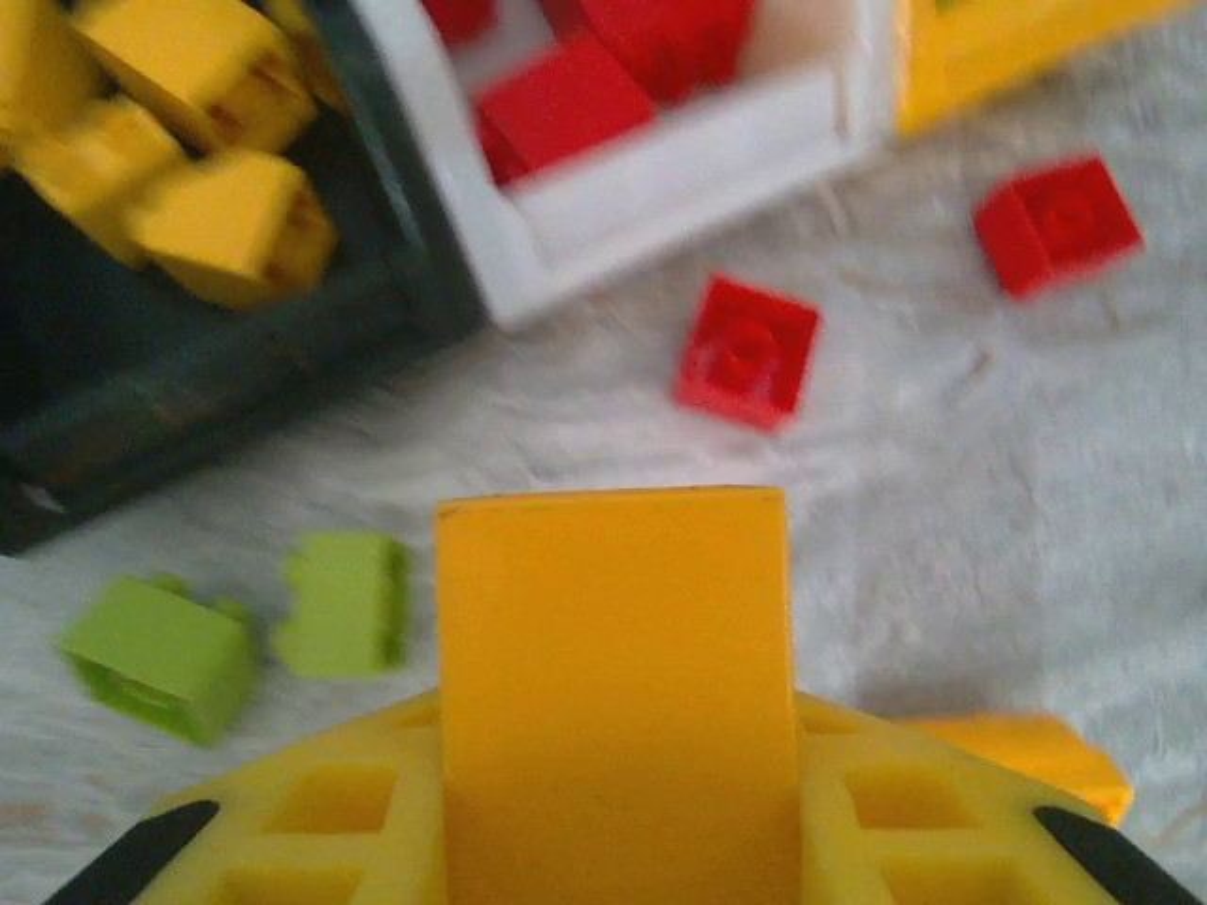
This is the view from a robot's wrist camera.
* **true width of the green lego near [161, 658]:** 4.0cm
